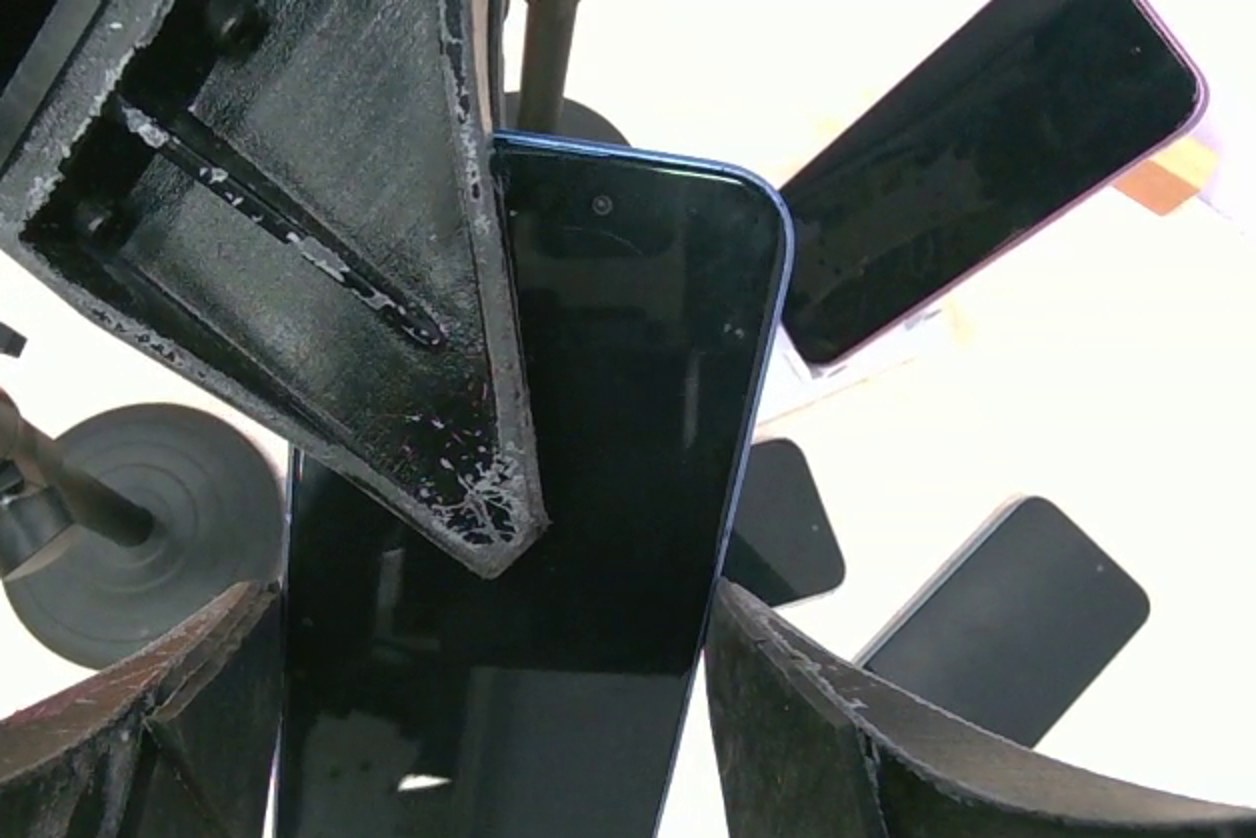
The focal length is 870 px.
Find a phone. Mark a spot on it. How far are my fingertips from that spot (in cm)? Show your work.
Where the fingertips would meet: at (495, 605), depth: about 14.9 cm
Phone: at (1057, 91), depth: about 26.6 cm
Ahead = object depth - fingertip depth = 26.6 - 14.9 = 11.7 cm
Right of the fingertips: about 17.2 cm
Down from the fingertips: about -14.3 cm
Straight-line distance = sqrt(ahead^2 + right^2 + down^2) = sqrt(11.7^2 + 17.2^2 + (-14.3)^2) = 25.2 cm
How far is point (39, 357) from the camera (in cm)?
37.6
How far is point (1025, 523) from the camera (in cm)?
37.6
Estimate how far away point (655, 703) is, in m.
0.149
